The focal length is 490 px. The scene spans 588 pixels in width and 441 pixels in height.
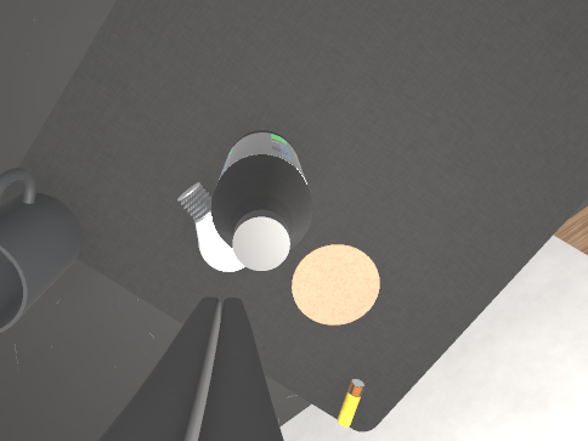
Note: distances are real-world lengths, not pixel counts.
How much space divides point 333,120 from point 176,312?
0.242 metres

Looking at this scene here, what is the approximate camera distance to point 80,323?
1.620ft

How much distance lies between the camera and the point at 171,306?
0.490 m

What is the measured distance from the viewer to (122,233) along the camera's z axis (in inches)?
18.28

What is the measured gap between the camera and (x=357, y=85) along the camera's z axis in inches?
17.15

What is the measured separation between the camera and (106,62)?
0.417 m

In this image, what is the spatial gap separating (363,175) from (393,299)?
5.16 inches

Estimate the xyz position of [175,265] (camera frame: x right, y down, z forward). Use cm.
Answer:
(-11.5, 4.4, 47.7)

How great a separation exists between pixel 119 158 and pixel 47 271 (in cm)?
11.8

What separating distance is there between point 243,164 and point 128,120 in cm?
18.1

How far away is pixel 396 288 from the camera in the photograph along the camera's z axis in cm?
49.8

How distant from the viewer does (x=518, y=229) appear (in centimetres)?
48.6

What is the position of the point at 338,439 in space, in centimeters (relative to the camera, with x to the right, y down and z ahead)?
(7.9, 39.2, 90.8)

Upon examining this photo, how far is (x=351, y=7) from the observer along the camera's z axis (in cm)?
41.6

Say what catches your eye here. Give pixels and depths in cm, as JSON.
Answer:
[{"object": "coaster", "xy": [335, 283], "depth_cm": 48.8}, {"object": "battery", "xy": [350, 402], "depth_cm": 51.9}, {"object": "bottle", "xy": [261, 193], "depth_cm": 28.3}, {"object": "bulb", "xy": [207, 231], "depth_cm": 42.1}]
